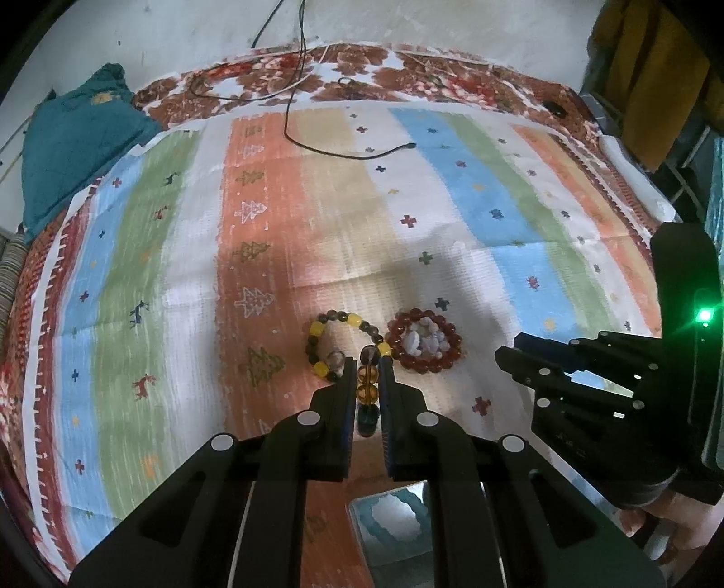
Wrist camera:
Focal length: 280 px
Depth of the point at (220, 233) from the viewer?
Depth: 29.5 centimetres.
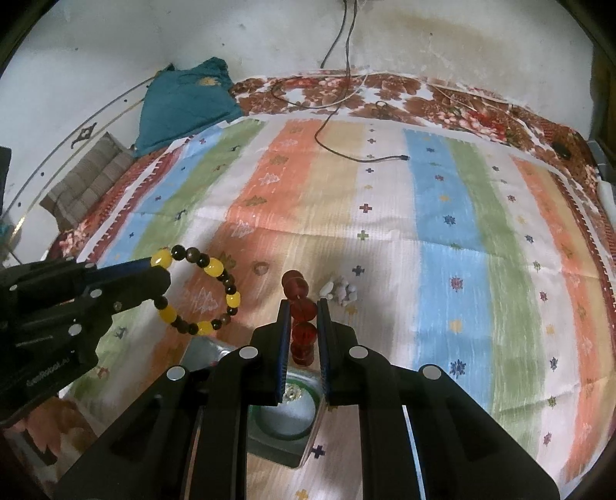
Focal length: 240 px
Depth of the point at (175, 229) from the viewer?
Depth: 39.1 centimetres.
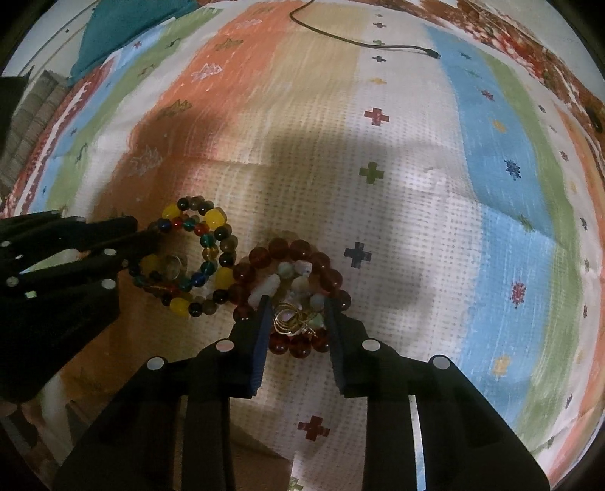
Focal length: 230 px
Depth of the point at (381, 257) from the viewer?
Depth: 13.5 centimetres.
